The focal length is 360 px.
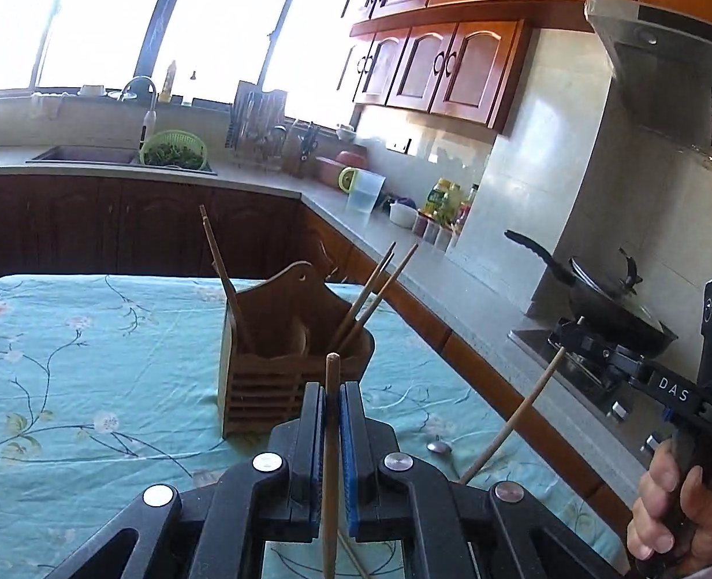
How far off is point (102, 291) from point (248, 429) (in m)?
0.398

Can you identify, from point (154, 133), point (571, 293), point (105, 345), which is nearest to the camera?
point (105, 345)

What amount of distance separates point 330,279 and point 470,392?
742 millimetres

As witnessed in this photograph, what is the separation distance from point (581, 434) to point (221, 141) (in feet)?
6.296

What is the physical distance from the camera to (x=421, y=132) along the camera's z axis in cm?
171.6

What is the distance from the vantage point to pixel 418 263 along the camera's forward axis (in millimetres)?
1057

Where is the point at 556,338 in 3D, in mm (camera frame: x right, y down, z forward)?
(499, 117, 784)

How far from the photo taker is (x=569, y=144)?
810mm

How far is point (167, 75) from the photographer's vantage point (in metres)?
1.407

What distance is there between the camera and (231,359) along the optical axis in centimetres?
32.9

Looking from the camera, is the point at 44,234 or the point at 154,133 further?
the point at 154,133

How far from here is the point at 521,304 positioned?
0.966 meters

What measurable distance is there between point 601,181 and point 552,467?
0.779m

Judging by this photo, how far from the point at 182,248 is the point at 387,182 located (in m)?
1.161

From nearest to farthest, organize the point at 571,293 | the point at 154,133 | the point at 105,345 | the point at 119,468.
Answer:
the point at 119,468 < the point at 105,345 < the point at 571,293 < the point at 154,133

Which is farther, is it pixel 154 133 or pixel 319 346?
pixel 154 133

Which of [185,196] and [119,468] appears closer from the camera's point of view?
[119,468]

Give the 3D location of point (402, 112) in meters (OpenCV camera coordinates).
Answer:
(0.269, -0.990, 1.826)

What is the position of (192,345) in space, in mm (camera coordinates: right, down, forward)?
(-251, 85, 505)

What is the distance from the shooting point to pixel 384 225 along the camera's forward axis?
4.486 feet

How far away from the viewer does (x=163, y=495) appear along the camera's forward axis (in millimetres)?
58

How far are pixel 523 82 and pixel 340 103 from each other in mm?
1394

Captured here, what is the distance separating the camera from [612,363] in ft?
2.104
